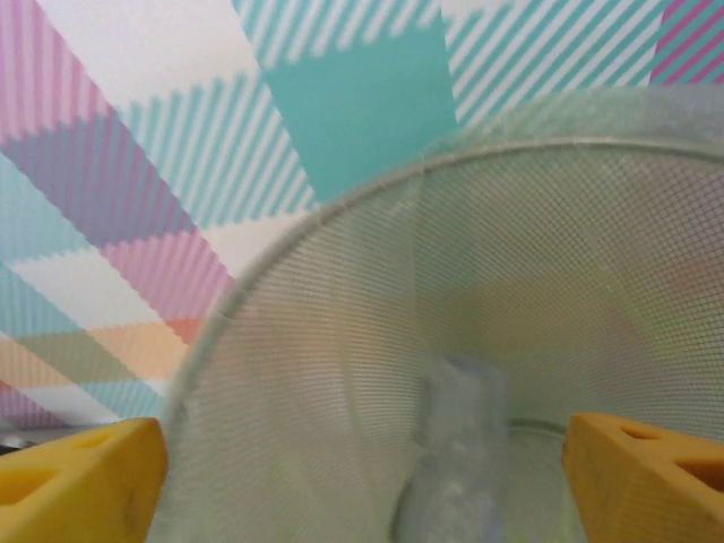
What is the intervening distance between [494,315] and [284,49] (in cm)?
20.4

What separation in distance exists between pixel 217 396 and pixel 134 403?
394 mm

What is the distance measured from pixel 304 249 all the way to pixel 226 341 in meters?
0.06

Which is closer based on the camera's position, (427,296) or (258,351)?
(258,351)

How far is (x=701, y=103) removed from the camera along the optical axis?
17.5cm

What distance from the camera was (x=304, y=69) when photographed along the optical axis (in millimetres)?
212

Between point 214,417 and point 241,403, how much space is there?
0.74 inches

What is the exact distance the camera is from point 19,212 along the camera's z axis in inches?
11.71

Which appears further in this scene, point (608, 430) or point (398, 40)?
point (398, 40)

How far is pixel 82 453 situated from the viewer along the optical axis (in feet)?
0.24

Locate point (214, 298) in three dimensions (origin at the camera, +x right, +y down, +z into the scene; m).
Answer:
(-0.112, 0.020, 0.348)

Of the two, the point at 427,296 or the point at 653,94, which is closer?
the point at 653,94

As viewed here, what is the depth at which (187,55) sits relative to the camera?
0.693 ft

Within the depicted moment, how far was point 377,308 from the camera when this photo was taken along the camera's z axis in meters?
0.25

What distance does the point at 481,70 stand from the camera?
20.6cm

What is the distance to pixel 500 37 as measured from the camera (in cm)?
19.5

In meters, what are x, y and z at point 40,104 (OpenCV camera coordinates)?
(-0.170, -0.091, 0.237)

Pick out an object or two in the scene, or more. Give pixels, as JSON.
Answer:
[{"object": "pale clear bottle", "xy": [453, 453]}]
